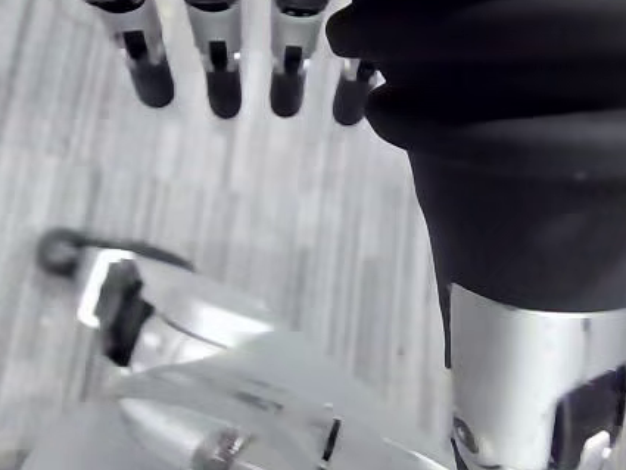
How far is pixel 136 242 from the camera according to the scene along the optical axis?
592 millimetres

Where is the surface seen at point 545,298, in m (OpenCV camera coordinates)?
(0.040, 0.011, 0.085)

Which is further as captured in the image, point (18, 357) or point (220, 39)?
point (18, 357)

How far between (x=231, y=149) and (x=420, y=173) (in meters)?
0.601

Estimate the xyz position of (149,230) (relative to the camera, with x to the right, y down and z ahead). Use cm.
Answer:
(-22.9, -0.6, 59.9)

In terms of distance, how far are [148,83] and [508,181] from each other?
0.129 m

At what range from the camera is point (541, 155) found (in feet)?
0.211

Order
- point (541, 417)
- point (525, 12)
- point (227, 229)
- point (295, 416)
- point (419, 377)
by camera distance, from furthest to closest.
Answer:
1. point (419, 377)
2. point (227, 229)
3. point (295, 416)
4. point (541, 417)
5. point (525, 12)

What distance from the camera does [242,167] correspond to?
66.1 cm

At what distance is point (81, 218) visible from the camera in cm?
56.1

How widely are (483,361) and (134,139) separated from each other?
1.931ft

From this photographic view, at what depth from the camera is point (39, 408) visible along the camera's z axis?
53.9 cm

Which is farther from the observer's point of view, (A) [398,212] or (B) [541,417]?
(A) [398,212]

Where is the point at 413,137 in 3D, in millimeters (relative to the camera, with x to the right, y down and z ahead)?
(16, -16, 74)

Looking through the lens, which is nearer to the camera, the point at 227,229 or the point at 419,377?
the point at 227,229

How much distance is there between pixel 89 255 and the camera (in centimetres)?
56.4

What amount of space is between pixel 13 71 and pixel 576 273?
0.656 meters

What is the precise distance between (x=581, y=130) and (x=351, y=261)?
687 mm

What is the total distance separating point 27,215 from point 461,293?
591mm

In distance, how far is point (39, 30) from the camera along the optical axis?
53.7 cm

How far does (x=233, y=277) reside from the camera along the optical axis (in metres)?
0.654

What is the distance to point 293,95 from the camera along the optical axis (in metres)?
0.173

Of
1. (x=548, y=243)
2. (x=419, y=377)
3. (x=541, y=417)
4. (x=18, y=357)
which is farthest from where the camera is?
(x=419, y=377)
